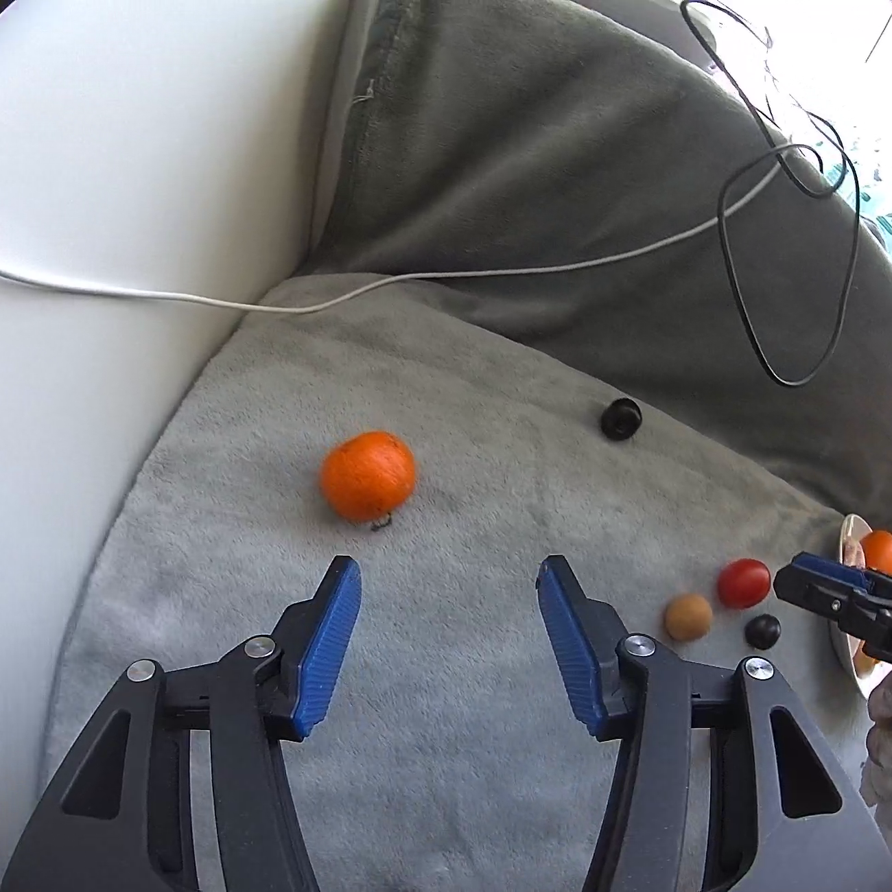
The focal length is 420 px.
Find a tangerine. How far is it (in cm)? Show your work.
Position in the image: (368, 475)
Endpoints: (331, 505), (406, 445)
Span in the image = √((406 - 331)² + (505 - 445)²) = 96 px
Actual span ≈ 3.7 cm
Distance = focal length × actual span / span in the image = 420 × 3.7 / 96 = 16.2 cm
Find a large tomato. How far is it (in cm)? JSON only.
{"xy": [746, 580], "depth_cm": 18.9}
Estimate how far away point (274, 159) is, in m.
0.157
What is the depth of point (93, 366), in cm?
10.3
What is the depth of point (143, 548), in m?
0.133
